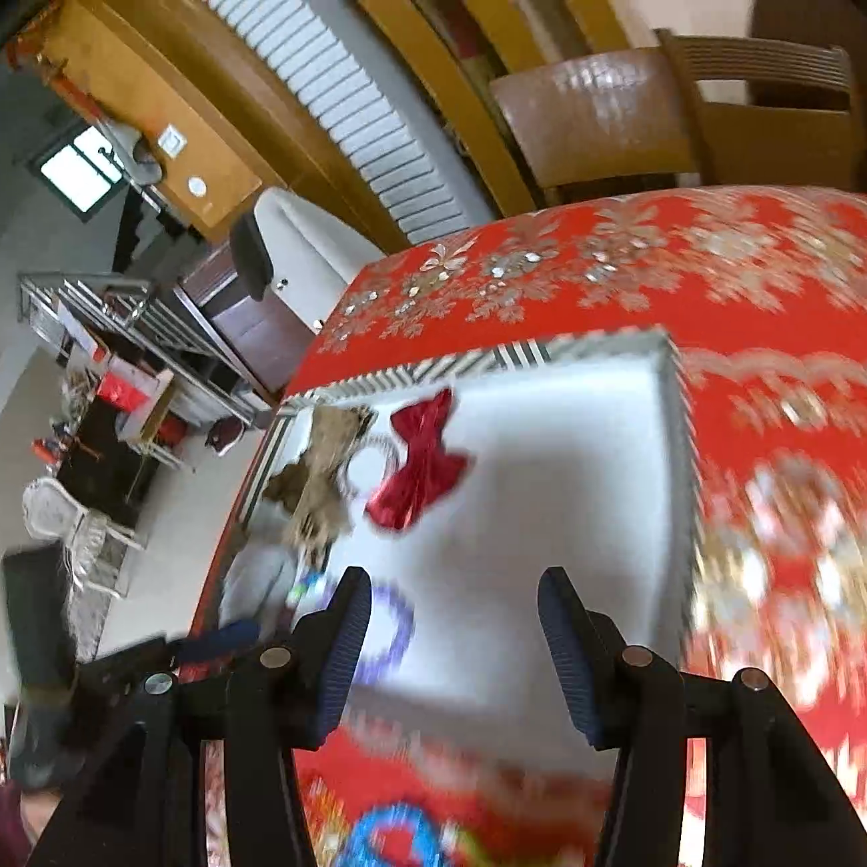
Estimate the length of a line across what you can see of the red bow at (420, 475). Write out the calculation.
Actual size ~ 10.7 cm
Opposite edges: (405, 530), (446, 387)
Size in the image = sqrt((446 - 405)**2 + (530 - 387)**2) = 149 px
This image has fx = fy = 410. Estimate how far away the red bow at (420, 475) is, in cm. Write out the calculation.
Distance from the camera = focal length * actual size / size in the image = 410 * 10.7 / 149 = 29.4 cm
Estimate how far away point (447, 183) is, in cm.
80.9
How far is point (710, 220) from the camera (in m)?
0.269
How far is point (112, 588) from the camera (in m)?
2.191
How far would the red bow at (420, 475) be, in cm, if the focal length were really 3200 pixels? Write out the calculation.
Distance from the camera = focal length * actual size / size in the image = 3200 * 10.7 / 149 = 229.8 cm
